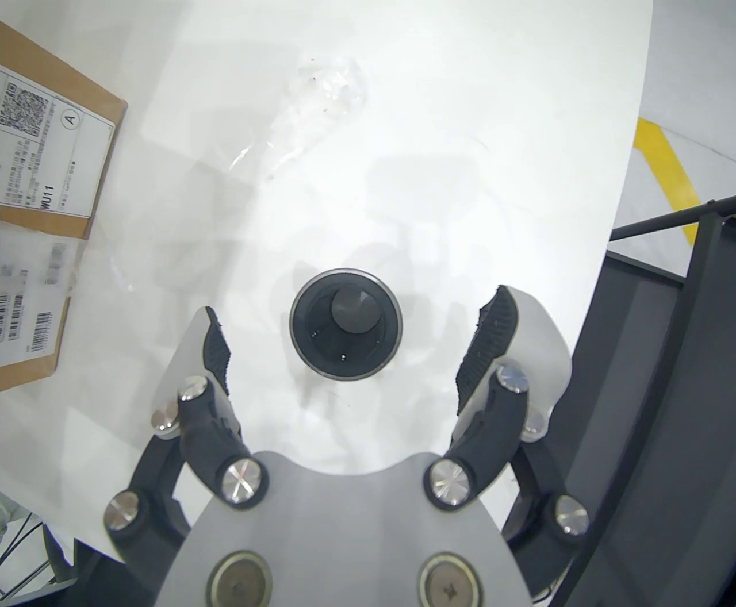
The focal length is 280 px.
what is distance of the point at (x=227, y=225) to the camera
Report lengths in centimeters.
19.3 centimeters from the camera.
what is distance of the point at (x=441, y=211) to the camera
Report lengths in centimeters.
17.7 centimeters from the camera.
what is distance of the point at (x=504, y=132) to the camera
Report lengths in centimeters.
16.9 centimeters from the camera.
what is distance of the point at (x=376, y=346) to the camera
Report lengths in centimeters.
12.2 centimeters from the camera.
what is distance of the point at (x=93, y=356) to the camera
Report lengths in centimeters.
21.5 centimeters from the camera.
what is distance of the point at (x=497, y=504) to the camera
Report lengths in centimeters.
18.9 centimeters from the camera.
